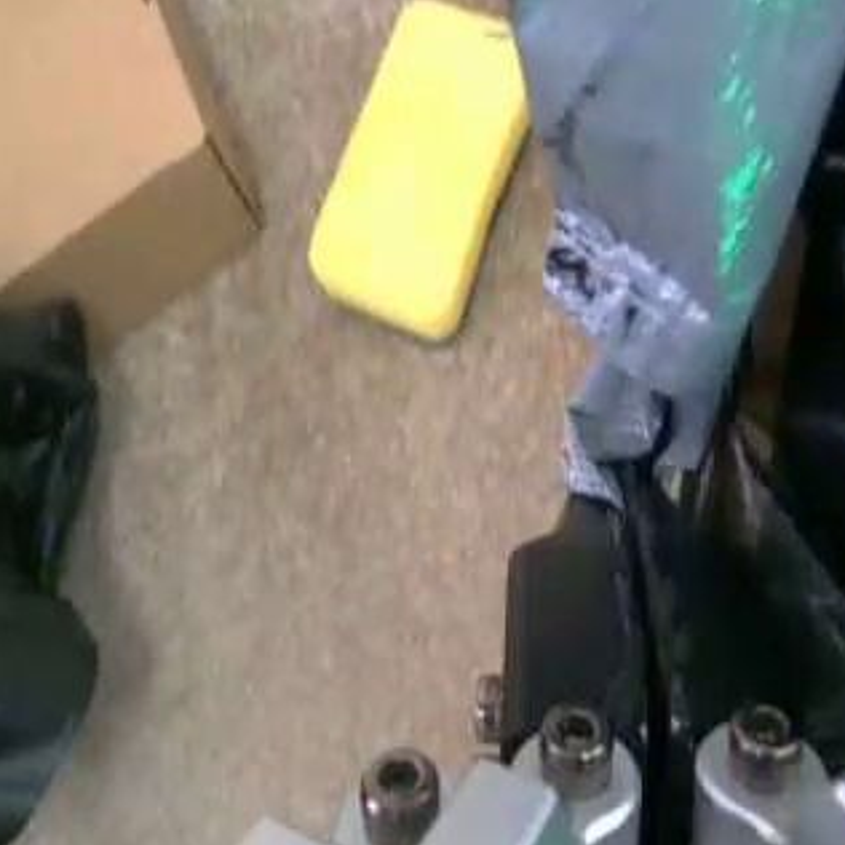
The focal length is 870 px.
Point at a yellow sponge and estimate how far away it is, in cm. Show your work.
Location: (426, 161)
Endpoints: (347, 139), (502, 192)
Apparent span = sqrt((502 - 347)^2 + (192 - 139)^2) = 164 px
Physical span ≈ 7.1 cm
Depth = focal length * physical span / apparent span = 870 * 7.1 / 164 = 37.7 cm
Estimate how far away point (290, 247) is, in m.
0.40
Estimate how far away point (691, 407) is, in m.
0.13
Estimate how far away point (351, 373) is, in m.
0.38
